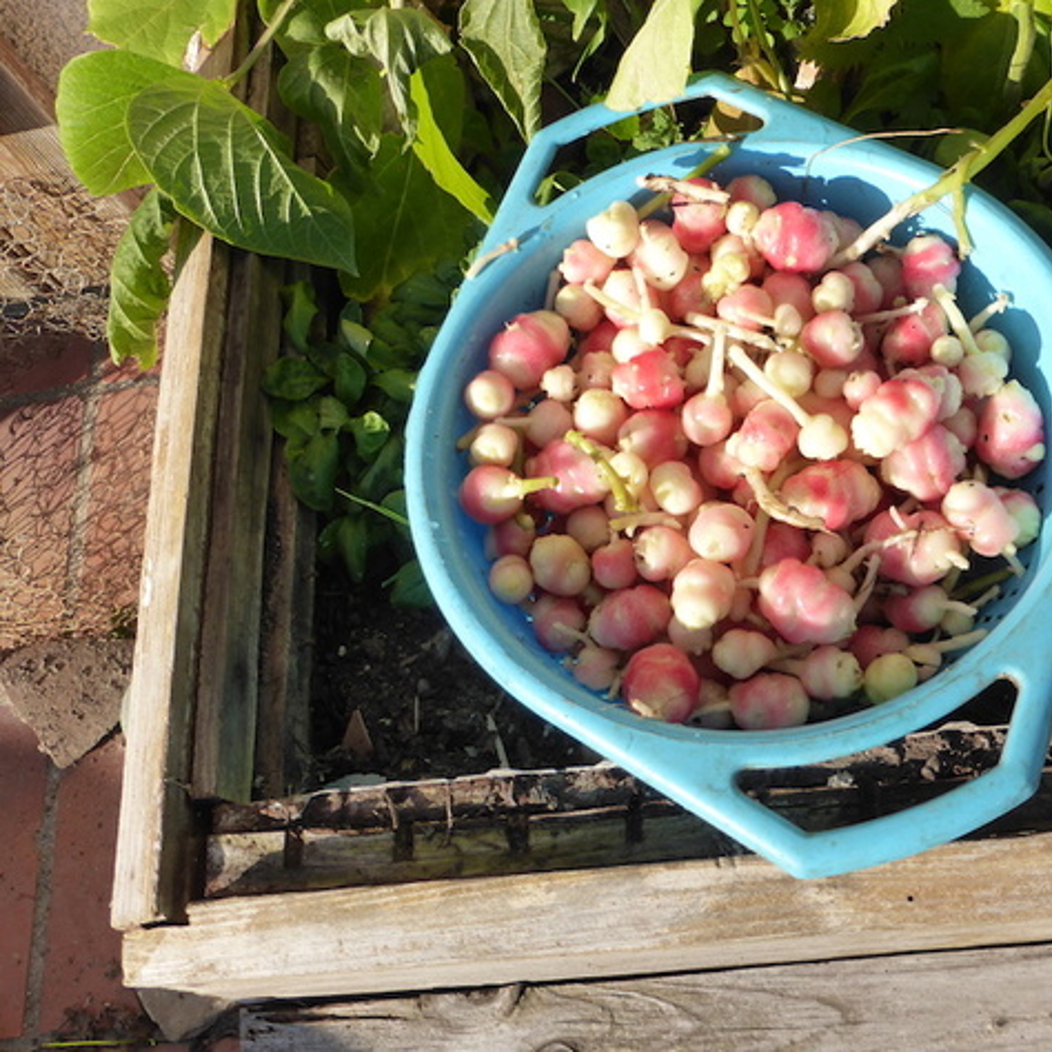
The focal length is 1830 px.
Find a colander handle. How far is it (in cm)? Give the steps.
Pixel: (879, 833)
Endpoints: (666, 793), (1044, 762)
Apparent span = sqrt((1044 - 666)^2 + (793 - 762)^2) = 379 px
Real span: about 14.2 cm
Depth = focal length * real span / apparent span = 1830 * 14.2 / 379 = 68.6 cm
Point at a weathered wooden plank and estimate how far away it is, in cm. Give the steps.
Pixel: (172, 602)
Endpoints: (145, 922), (205, 243)
Apparent span = sqrt((205 - 145)^2 + (922 - 243)^2) = 682 px
Real span: about 29.7 cm
Depth = focal length * real span / apparent span = 1830 * 29.7 / 682 = 79.7 cm
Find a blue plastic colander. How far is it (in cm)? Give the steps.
Pixel: (1006, 620)
Endpoints: (560, 120), (999, 813)
Apparent span = sqrt((999 - 560)^2 + (813 - 120)^2) = 820 px
Real span: about 32.9 cm
Depth = focal length * real span / apparent span = 1830 * 32.9 / 820 = 73.4 cm
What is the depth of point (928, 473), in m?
0.744
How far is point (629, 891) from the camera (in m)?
0.742
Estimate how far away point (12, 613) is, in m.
1.042
